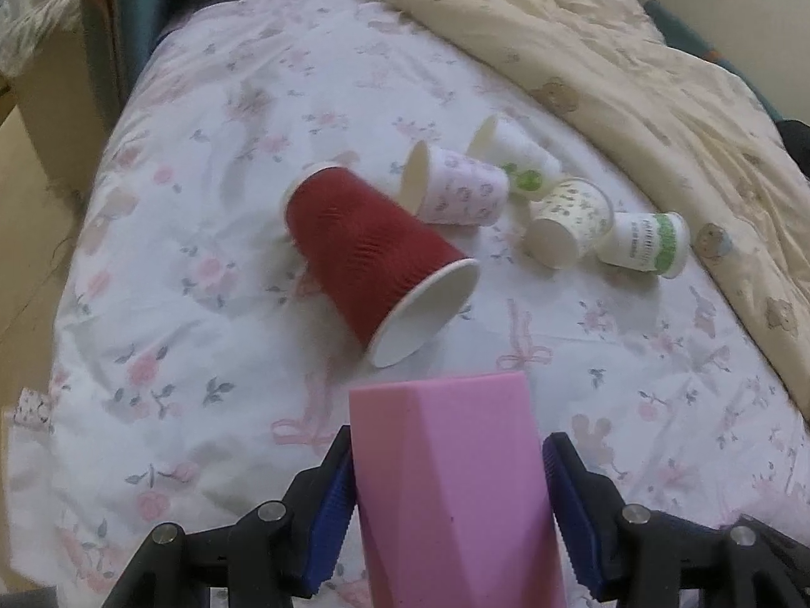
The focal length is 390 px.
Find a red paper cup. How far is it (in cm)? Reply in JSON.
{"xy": [396, 282], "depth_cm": 19.0}
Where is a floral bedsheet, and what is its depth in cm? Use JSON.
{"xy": [205, 364], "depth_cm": 20.2}
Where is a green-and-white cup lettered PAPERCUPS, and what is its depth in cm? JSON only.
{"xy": [650, 243], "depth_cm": 33.1}
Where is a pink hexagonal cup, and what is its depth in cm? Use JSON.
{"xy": [452, 491], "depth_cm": 8.0}
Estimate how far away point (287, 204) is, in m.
0.228
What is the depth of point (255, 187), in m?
0.263
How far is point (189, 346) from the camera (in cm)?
20.2
